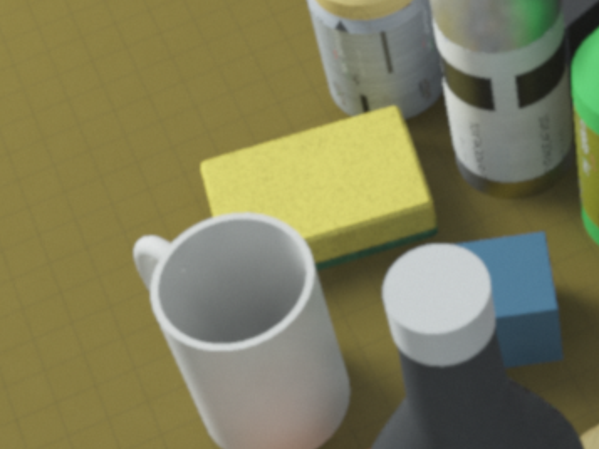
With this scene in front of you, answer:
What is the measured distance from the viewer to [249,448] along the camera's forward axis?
790mm

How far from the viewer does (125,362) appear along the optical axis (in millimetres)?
848

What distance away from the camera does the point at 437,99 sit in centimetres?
91.2

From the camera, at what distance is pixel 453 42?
783mm

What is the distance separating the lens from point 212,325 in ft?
2.659

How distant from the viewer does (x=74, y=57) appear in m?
0.978

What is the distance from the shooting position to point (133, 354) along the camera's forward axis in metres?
0.850

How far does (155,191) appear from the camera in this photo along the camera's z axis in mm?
909
